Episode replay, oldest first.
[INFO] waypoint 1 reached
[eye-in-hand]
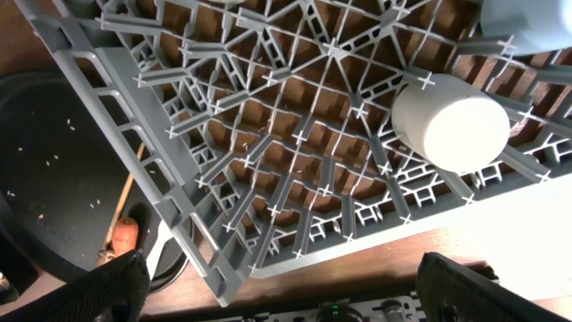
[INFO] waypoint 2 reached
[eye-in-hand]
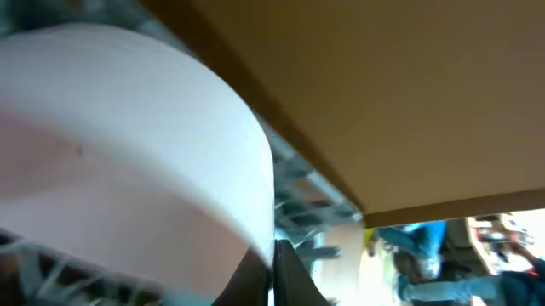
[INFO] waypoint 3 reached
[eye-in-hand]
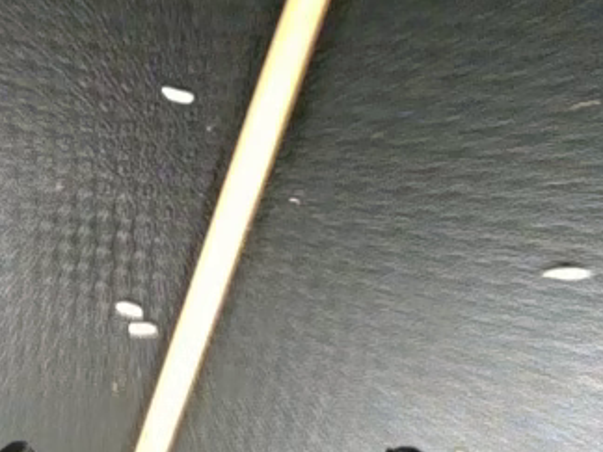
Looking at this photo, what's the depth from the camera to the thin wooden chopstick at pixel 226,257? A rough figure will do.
142 mm
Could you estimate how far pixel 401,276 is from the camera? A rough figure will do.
143 mm
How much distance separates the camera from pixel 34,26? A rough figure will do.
125 mm
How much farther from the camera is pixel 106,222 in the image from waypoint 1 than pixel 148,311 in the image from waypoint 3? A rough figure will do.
295 mm
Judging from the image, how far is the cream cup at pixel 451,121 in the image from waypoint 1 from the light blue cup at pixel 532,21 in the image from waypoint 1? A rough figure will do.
84 mm
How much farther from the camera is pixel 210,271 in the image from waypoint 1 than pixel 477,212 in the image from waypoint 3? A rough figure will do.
178 mm
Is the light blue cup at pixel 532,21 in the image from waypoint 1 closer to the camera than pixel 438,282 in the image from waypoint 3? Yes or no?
No
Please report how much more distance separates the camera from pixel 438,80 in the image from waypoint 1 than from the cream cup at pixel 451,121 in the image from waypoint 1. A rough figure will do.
38 mm
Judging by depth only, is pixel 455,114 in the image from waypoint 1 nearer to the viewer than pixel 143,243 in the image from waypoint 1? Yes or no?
Yes
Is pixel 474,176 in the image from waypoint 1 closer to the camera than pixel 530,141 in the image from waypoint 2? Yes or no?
Yes
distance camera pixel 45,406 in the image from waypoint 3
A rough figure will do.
159 mm
